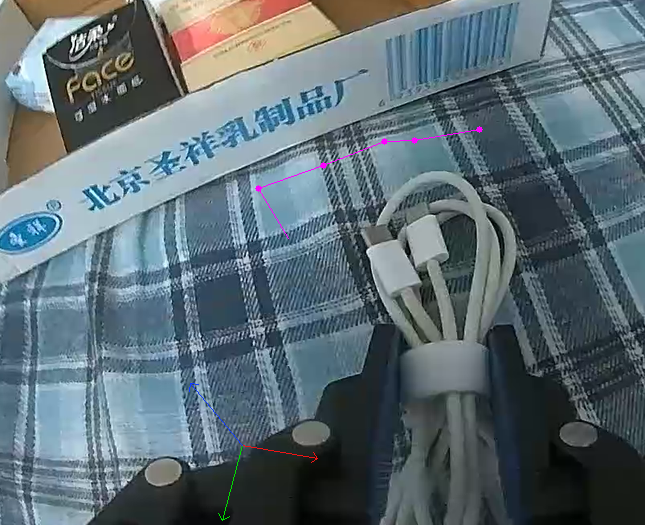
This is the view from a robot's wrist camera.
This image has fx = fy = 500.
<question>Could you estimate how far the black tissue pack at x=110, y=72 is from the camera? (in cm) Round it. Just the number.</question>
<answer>16</answer>
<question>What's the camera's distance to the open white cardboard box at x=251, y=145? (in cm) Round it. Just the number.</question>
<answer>16</answer>
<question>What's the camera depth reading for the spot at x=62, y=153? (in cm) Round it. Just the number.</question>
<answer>19</answer>
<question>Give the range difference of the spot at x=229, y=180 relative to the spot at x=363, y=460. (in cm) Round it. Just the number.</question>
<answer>9</answer>
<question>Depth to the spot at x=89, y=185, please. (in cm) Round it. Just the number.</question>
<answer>14</answer>
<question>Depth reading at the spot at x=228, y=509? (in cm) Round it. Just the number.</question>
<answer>7</answer>
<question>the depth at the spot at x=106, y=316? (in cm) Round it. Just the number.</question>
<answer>16</answer>
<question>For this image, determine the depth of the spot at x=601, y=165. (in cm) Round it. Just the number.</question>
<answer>14</answer>
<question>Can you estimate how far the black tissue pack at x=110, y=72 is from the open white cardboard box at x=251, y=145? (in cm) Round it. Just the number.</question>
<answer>6</answer>
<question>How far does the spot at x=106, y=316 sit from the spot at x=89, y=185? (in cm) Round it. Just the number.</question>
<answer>4</answer>
